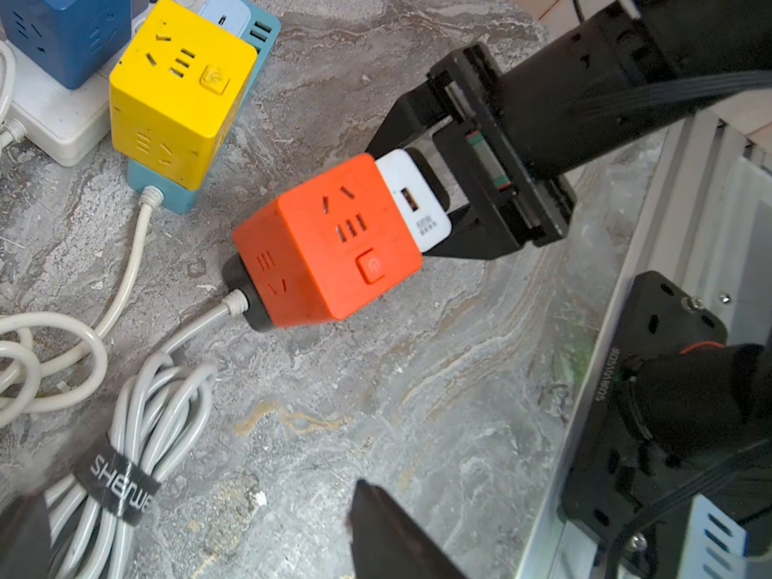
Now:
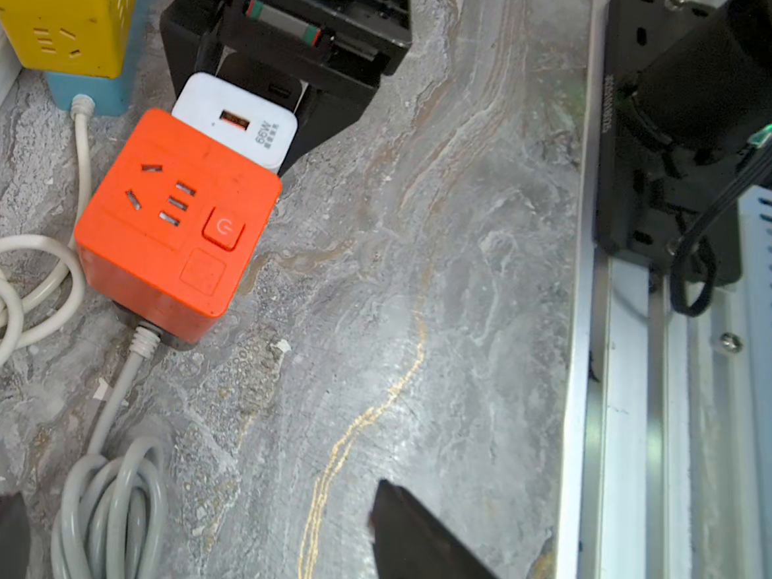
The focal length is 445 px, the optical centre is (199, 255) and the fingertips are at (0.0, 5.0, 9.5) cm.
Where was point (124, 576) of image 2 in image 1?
out of view
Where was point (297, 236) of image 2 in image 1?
[304, 395]
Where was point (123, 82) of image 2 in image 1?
[197, 191]
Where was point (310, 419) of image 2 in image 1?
out of view
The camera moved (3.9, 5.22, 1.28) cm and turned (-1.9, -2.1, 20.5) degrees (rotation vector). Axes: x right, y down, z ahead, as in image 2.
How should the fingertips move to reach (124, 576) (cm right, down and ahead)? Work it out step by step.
Match in image 1: out of view, so can't triangulate
Estimated depth ≈ 18.4 cm
Right of the camera ≈ -3.1 cm
Down from the camera ≈ 12.5 cm
Offset = (right, down, depth) − fingertips = (-3.1, 12.5, 18.4) − (0.0, 5.0, 9.5) = (-3.1, 7.5, 8.9) cm
Is that point where the fingertips would close? no
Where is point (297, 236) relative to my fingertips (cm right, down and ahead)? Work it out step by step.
Match in image 1: (304, 395)
Lens distortion: small, but non-square pixels can throw off triangulation
Estimated depth ≈ 25.6 cm
Right of the camera = (x − centre x) × depth / focal length = (297 − 199) × 25.6 / 445 = 5.6 cm
Down from the camera = (y − centre y) × depth / focal length = (236 − 255) × 25.6 / 445 = -1.1 cm
Offset = (right, down, depth) − fingertips = (5.6, -1.1, 25.6) − (0.0, 5.0, 9.5) = (5.6, -6.1, 16.1) cm
Is that point where the fingertips would close? no
